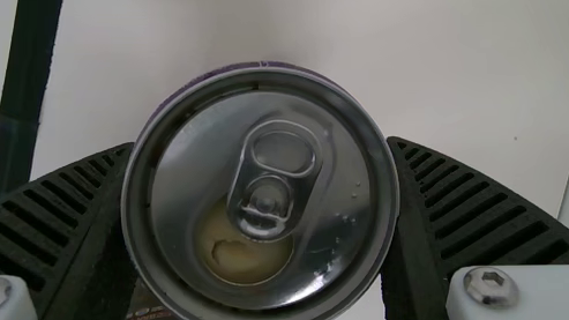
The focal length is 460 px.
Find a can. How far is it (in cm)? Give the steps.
Pixel: (261, 191)
Endpoints: (121, 201), (397, 201)
Span in the image = 397 − 121 = 276 px
True span ≈ 5.5 cm
Distance = focal length × true span / span in the image = 460 × 5.5 / 276 = 9.2 cm
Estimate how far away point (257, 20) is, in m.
0.230
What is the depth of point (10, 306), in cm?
6.1
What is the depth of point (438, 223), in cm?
8.6
